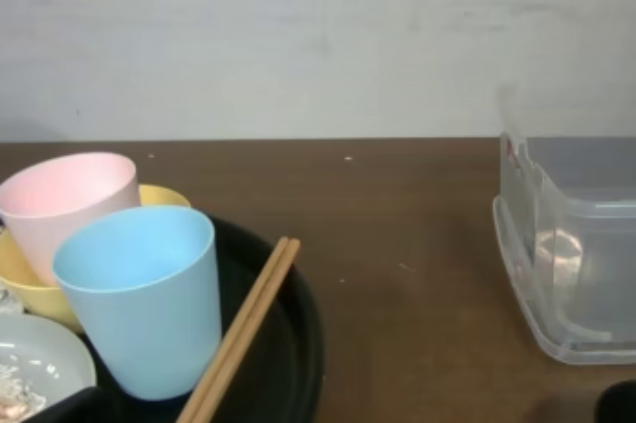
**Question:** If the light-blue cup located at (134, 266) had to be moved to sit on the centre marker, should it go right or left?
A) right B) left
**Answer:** A

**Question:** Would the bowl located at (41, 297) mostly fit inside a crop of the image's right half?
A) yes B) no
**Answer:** B

